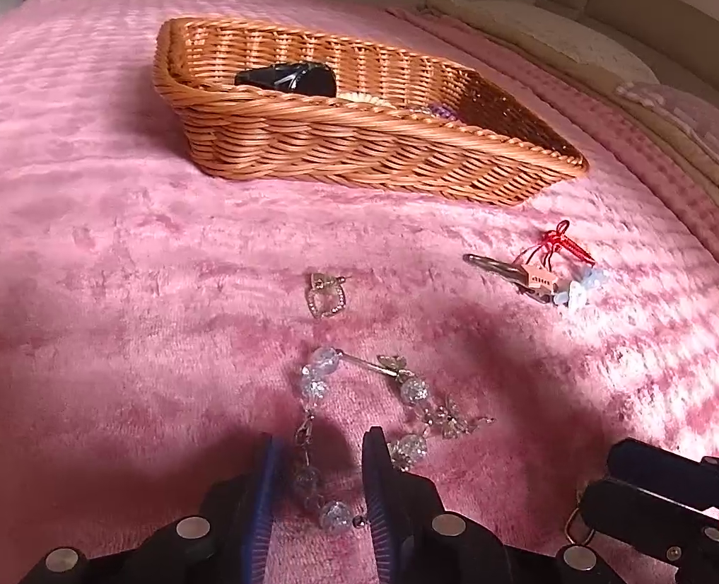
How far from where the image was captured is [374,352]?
164 millimetres

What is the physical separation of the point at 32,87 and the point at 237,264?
29.1 centimetres

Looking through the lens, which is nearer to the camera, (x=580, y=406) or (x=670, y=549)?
(x=670, y=549)

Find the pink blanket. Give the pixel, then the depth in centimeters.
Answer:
[5,294], 12.7 centimeters

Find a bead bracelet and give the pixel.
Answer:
[359, 428]

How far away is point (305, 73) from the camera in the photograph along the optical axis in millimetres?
236

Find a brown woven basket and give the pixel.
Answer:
(394, 146)

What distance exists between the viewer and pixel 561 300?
0.235 m

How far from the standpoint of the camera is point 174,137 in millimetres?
240

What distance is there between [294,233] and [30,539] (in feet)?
0.551

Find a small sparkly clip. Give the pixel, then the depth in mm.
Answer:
(324,294), 180 mm

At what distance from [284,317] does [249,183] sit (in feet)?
0.322

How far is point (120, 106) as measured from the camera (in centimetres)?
25.7

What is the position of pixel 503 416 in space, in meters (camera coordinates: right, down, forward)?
(0.058, 0.048, 0.162)

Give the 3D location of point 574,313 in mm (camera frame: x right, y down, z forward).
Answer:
(128, 10, 236)

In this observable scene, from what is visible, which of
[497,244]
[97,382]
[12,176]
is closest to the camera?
[97,382]

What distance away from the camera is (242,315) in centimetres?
15.7

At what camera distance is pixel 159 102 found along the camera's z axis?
0.897ft

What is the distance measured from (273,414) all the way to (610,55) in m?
1.377

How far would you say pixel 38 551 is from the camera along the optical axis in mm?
75

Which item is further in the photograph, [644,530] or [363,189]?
[363,189]
